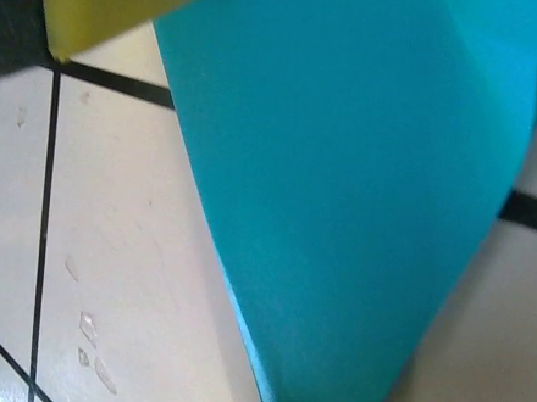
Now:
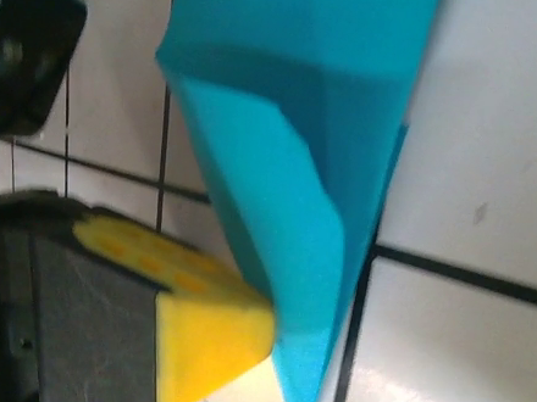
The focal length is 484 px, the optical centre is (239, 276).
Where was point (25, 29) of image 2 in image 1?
out of view
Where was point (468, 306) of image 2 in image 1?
out of view
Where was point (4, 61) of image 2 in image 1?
out of view
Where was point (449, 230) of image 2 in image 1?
out of view
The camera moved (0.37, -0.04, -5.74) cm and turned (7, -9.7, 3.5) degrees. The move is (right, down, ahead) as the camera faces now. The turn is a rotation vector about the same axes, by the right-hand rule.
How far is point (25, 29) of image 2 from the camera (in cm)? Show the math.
Match in image 1: out of view, so can't triangulate
Depth by eye ≈ 11.6 cm
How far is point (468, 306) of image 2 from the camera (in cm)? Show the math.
Match in image 1: out of view, so can't triangulate
Depth by eye ≈ 10.3 cm
